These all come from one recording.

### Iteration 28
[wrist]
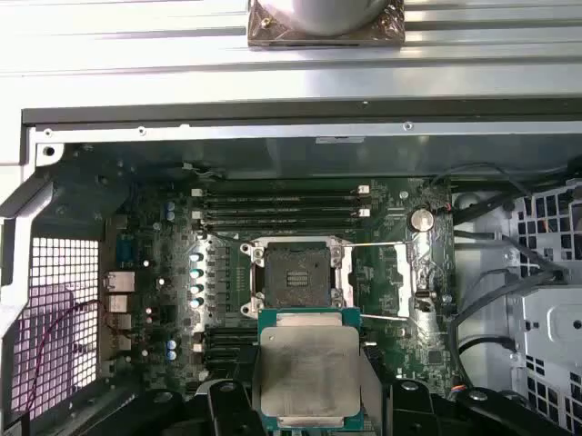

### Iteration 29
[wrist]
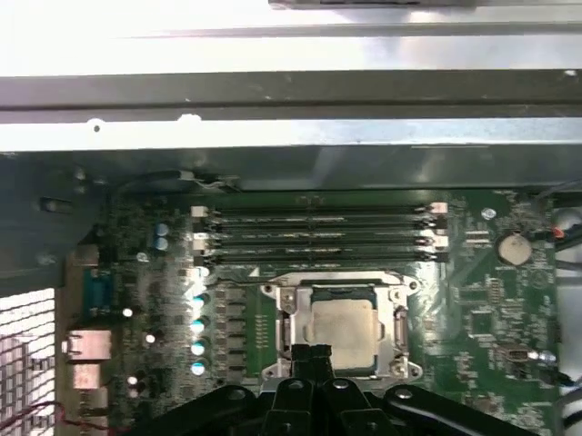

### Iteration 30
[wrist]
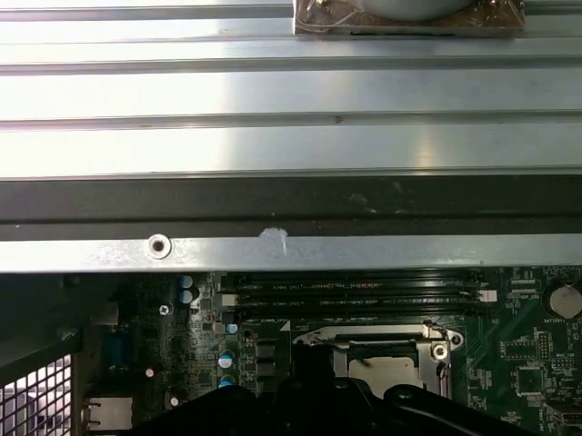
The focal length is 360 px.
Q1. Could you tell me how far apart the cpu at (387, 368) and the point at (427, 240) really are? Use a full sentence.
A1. The straight-line distance between the cpu at (387, 368) and the point at (427, 240) is 161 mm.

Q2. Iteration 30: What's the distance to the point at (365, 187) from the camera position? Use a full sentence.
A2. The camera depth at the point at (365, 187) is 71 mm.

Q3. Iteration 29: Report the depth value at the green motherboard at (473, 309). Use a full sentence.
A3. The green motherboard at (473, 309) sits 235 mm from the camera.

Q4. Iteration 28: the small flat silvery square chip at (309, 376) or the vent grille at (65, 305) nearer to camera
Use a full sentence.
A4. From the camera's viewpoint, the closer of the small flat silvery square chip at (309, 376) and the vent grille at (65, 305) is the small flat silvery square chip.

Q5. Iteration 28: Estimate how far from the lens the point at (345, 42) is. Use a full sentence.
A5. From the lens, the point at (345, 42) is about 360 mm away.

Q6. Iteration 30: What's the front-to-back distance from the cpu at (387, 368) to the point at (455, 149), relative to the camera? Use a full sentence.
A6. The point at (455, 149) is more remote from the camera than the cpu at (387, 368) by 42 mm.

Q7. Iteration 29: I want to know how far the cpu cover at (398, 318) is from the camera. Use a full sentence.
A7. The distance between the lens and the cpu cover at (398, 318) is 228 mm.

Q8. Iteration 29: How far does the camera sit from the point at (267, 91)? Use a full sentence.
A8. The range from the camera to the point at (267, 91) is 87 mm.

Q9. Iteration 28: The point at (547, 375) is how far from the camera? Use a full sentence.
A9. From the lens, the point at (547, 375) is about 296 mm away.

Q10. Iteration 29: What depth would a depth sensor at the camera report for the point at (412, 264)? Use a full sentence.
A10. The point at (412, 264) has a depth from the camera of 235 mm.

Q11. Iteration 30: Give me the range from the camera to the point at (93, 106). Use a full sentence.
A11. The depth of the point at (93, 106) is 249 mm.

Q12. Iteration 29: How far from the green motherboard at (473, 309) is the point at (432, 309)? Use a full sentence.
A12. The point at (432, 309) and the green motherboard at (473, 309) are 27 mm apart.

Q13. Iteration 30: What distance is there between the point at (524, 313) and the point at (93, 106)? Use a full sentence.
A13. The point at (524, 313) and the point at (93, 106) sit about 314 mm from each other.

